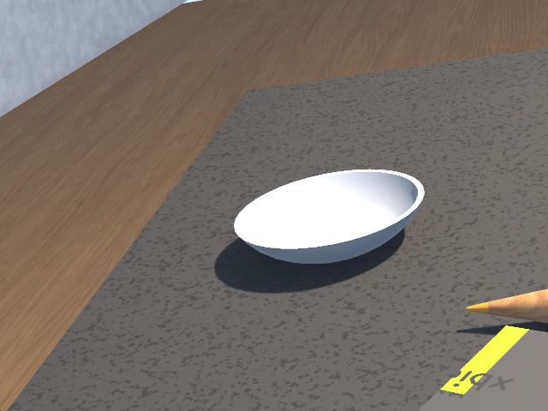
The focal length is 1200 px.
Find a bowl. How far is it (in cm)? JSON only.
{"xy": [330, 215], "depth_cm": 61.6}
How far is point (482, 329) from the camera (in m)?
0.482
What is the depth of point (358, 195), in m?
0.619
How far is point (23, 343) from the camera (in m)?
2.396
